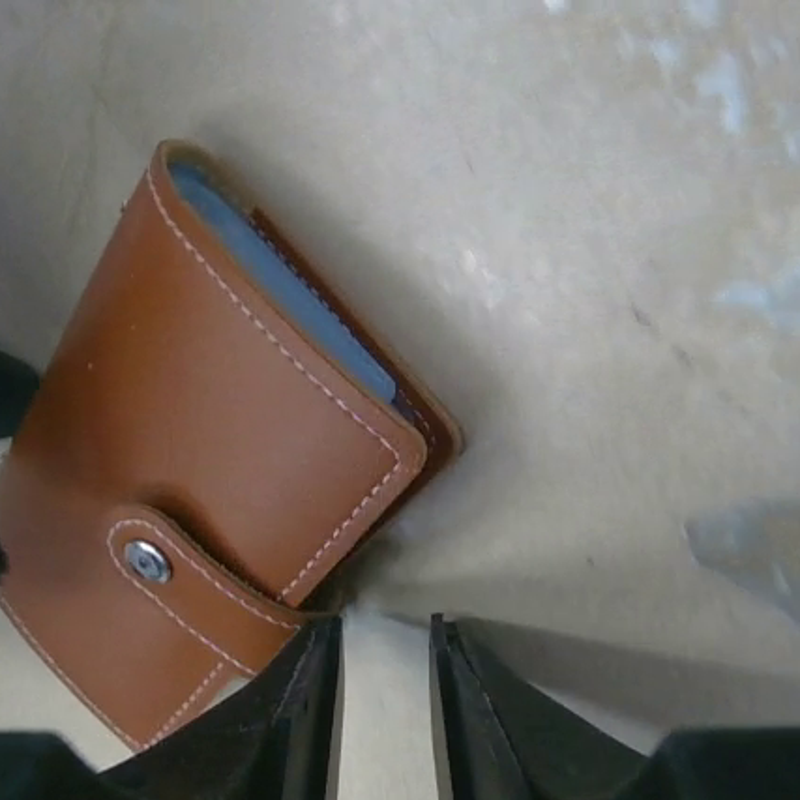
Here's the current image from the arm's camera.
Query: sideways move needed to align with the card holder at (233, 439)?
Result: 2.5 cm to the left to line up with the card holder at (233, 439).
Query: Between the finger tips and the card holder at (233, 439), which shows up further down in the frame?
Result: In the frame, the finger tips appear further down.
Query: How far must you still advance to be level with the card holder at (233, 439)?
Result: 1.2 cm in the pointing direction.
